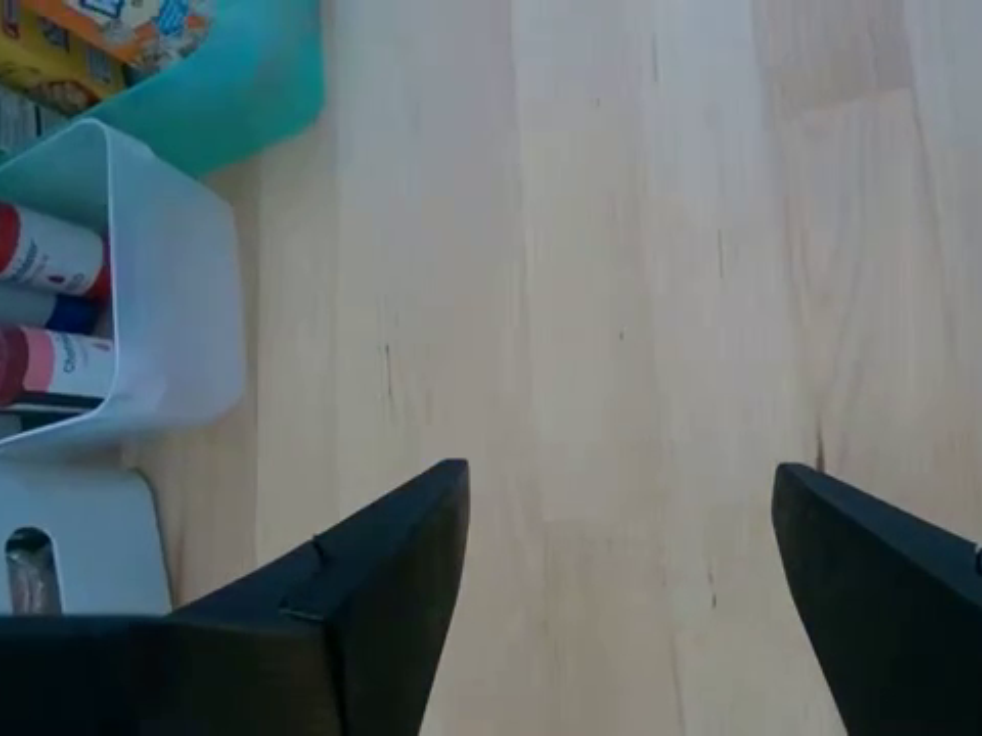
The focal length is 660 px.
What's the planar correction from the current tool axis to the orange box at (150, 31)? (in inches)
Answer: It's 7 in left and 4 in up.
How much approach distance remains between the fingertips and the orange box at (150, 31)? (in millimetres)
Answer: That'd be 221 mm.
